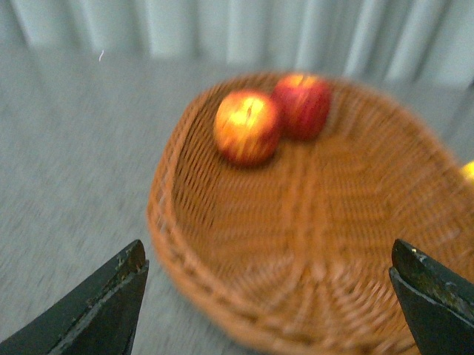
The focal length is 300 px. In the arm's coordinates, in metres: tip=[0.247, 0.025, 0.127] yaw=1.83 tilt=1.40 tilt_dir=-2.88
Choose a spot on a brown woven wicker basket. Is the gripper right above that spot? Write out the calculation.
Brown woven wicker basket: pixel (277, 247)
Where the gripper would land: (253, 318)
Offset right in the picture ≈ 0.026 m
Offset up in the picture ≈ 0.081 m
Picture right, in the arm's axes = (cos(yaw), sin(yaw)) = (cos(1.83), sin(1.83)) = (-0.256, 0.967)
Picture up, in the arm's axes = (-sin(yaw), cos(yaw)) = (-0.967, -0.256)
Move = offset right · picture right + offset up · picture up = 0.026 · (-0.256, 0.967) + 0.081 · (-0.967, -0.256) = (-0.085, 0.004) m
Goal = tip + move = (0.247, 0.025) + (-0.085, 0.004) = (0.162, 0.029) m
Distance to move = √((-0.085)² + 0.004²) = 0.085 m
Lined up (within 0.02 m)? 0.085 ≥ 0.02, so no
